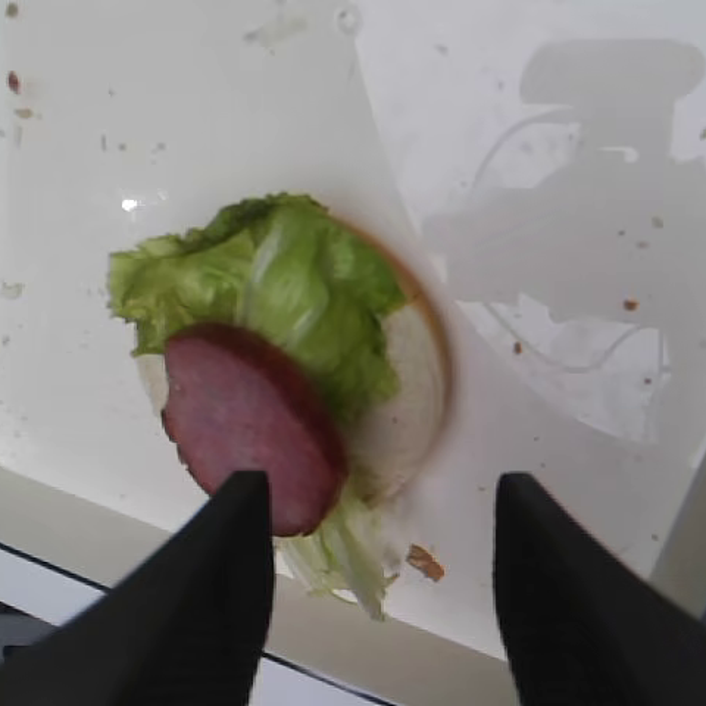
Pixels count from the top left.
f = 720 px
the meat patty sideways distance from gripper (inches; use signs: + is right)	-1.4
